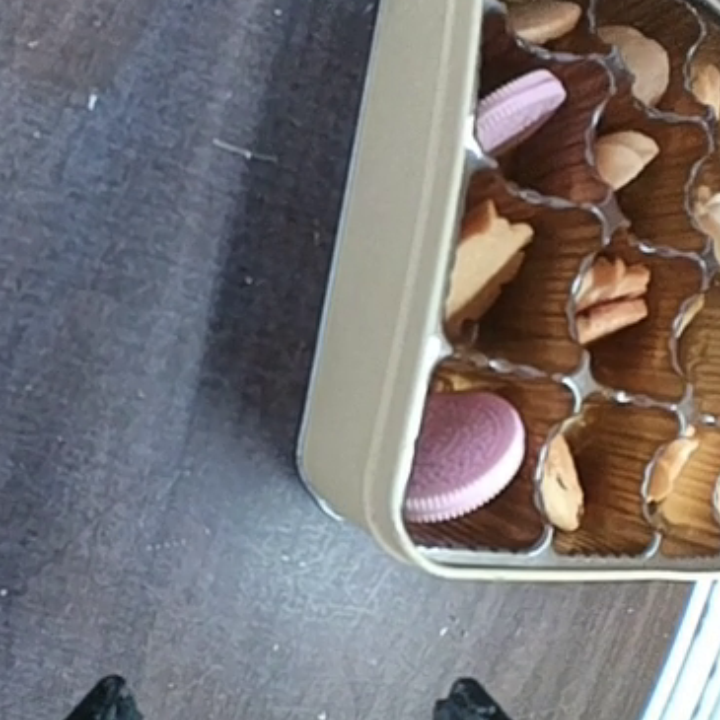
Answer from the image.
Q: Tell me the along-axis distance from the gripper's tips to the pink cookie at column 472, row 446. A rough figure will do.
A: Roughly 7 centimetres.
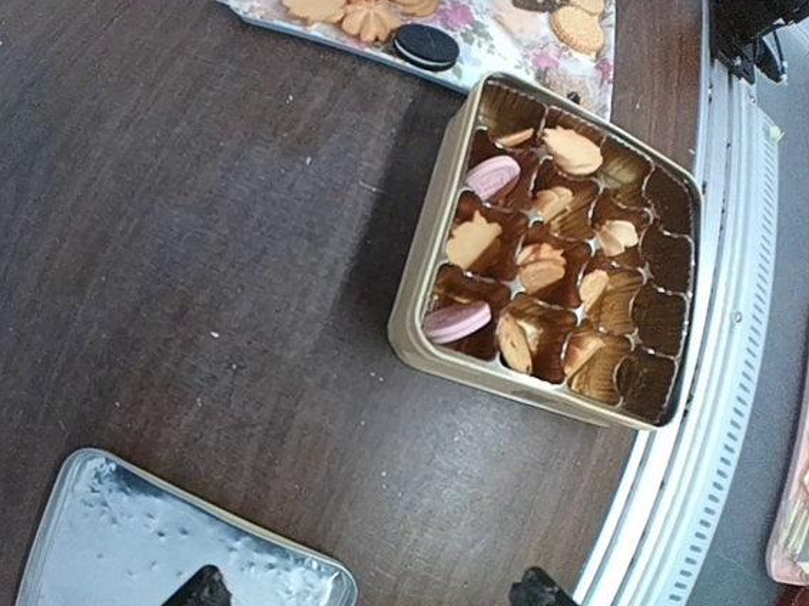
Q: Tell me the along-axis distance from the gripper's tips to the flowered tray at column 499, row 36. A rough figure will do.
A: Roughly 32 centimetres.
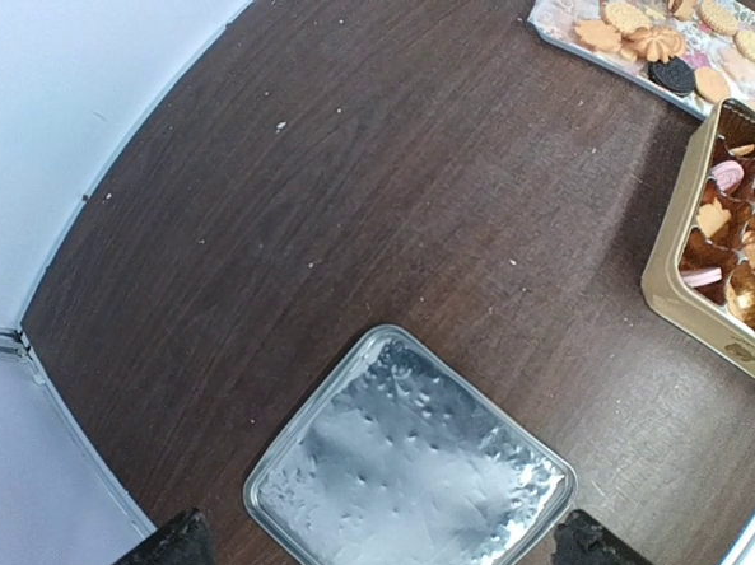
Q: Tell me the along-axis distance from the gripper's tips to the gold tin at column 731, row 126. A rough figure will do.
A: Roughly 22 centimetres.
